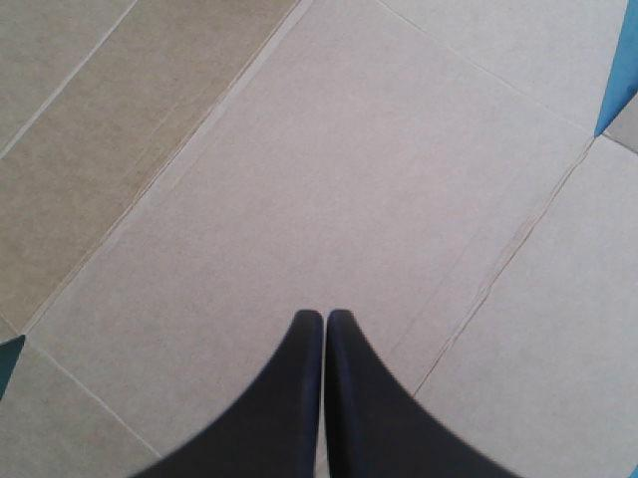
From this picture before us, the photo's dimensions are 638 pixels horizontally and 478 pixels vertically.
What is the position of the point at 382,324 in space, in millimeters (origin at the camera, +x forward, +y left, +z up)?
(255, -33, -56)

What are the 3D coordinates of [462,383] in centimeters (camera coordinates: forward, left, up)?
(24.6, -7.2, -8.3)

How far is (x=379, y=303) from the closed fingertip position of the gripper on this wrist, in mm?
139

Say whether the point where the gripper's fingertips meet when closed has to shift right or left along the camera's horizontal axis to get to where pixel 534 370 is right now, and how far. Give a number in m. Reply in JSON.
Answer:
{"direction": "right", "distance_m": 0.105}

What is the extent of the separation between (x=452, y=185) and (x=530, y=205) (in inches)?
1.63

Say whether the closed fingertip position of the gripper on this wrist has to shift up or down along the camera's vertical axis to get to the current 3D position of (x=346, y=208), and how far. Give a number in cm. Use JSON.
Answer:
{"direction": "up", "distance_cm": 3.6}

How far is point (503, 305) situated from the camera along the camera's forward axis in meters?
0.252

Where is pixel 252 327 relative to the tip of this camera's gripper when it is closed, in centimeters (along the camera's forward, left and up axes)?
(13.9, 3.6, -2.7)

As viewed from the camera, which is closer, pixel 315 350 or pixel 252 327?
pixel 315 350

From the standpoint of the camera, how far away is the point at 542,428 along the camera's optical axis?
9.36 inches

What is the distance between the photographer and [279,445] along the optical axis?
2.60 inches

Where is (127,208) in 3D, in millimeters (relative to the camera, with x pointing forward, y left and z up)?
(283, 109, 4)

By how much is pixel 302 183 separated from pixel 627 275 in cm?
17.3

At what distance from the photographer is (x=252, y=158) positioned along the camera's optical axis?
0.282m

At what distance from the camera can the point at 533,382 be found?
0.796 feet

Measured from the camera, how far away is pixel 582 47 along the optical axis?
0.278 metres

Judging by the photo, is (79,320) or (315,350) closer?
(315,350)

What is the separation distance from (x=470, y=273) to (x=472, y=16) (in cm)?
15.0

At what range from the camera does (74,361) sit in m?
0.268

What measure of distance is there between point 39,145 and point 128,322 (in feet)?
0.400

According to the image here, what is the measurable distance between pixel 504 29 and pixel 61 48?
0.886 ft

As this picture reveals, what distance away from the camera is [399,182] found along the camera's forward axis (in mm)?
271

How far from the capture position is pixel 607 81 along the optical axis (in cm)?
27.2

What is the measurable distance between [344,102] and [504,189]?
101 millimetres

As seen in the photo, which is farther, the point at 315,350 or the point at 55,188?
the point at 55,188
